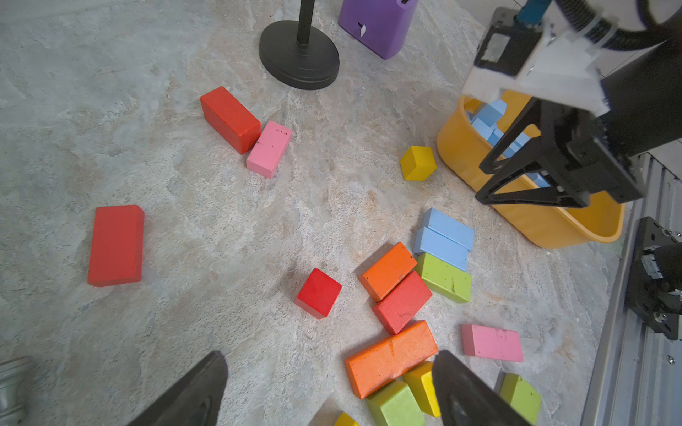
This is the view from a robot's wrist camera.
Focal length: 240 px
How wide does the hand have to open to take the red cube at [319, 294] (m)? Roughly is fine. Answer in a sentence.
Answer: That'd be about 0.03 meters.
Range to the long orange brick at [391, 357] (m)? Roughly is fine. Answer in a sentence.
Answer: The long orange brick at [391, 357] sits about 0.21 meters away.
